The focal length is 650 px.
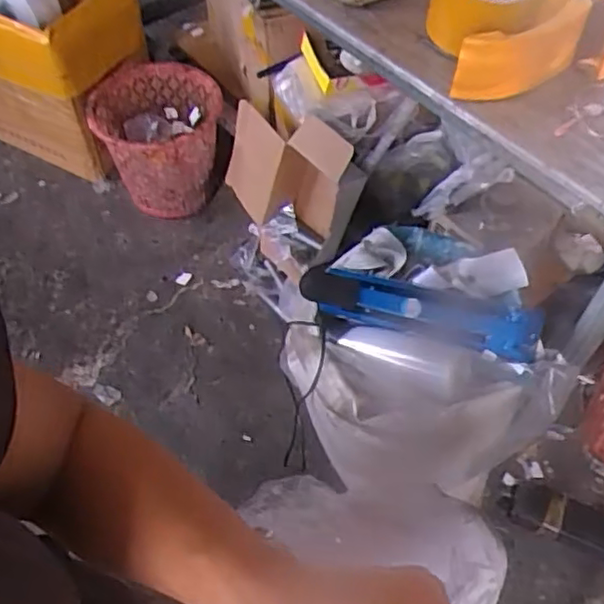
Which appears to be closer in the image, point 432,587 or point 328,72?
point 432,587

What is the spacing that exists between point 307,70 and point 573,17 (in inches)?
30.60

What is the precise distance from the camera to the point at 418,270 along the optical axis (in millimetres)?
949

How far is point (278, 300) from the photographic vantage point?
136.1 centimetres

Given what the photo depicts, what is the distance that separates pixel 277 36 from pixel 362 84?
0.613ft

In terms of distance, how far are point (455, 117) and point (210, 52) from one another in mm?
1272

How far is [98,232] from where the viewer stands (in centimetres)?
145.9

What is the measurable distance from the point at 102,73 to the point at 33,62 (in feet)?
0.530

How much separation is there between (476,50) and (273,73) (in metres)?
0.888

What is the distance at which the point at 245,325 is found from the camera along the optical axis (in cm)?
136.8

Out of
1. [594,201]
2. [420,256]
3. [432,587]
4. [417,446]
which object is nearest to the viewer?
[432,587]

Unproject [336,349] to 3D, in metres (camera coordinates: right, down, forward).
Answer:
(0.046, 0.064, 0.868)

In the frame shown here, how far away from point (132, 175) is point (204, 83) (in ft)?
0.839

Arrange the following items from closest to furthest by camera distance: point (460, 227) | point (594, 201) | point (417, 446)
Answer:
point (594, 201) → point (417, 446) → point (460, 227)

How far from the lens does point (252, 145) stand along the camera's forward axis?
1.340 meters

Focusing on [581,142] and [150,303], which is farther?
[150,303]

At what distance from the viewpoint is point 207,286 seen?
1400 millimetres

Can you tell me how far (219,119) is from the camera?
1.456 metres

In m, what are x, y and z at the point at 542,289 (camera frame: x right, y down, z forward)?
(0.493, -0.026, 1.323)

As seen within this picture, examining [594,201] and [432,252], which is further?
[432,252]

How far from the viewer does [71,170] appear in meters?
1.557

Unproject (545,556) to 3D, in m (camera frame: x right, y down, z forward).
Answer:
(0.401, 0.419, 1.064)

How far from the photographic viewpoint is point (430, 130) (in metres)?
1.254
